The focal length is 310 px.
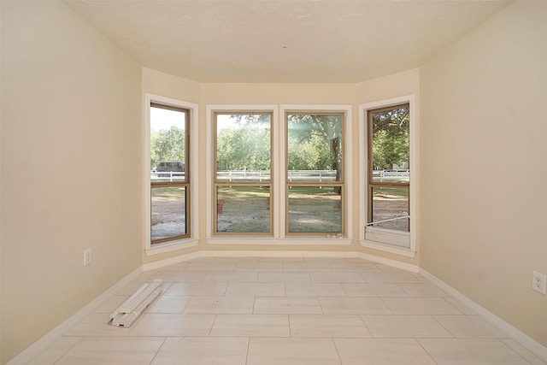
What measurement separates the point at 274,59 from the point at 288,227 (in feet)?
7.62

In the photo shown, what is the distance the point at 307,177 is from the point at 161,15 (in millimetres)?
2736

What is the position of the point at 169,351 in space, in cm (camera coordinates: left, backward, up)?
(71, -211, -116)

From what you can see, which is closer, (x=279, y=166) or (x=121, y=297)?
(x=121, y=297)

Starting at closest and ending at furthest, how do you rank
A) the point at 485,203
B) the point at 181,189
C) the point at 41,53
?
the point at 41,53 < the point at 485,203 < the point at 181,189

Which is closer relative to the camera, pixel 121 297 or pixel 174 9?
pixel 174 9

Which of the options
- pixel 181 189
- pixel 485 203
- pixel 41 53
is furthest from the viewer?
pixel 181 189

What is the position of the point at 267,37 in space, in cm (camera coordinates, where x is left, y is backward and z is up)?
(6, -291, 138)

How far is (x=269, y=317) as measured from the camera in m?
2.58

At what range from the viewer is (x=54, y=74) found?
229cm

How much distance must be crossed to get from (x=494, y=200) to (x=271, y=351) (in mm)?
2137

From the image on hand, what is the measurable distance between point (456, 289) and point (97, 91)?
155 inches

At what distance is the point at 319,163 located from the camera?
4.49 meters

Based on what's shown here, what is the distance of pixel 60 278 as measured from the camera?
2359 mm

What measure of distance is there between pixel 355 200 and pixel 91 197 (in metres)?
3.26

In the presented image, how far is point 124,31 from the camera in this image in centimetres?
282

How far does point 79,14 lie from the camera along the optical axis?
8.25 feet

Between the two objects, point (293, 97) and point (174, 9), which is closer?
point (174, 9)

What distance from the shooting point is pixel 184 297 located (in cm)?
298

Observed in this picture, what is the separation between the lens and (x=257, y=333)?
2332 mm

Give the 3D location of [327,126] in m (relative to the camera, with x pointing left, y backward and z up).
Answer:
(-0.79, -4.48, 0.82)

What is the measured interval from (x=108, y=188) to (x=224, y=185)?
173 cm

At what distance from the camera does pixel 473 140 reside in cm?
279
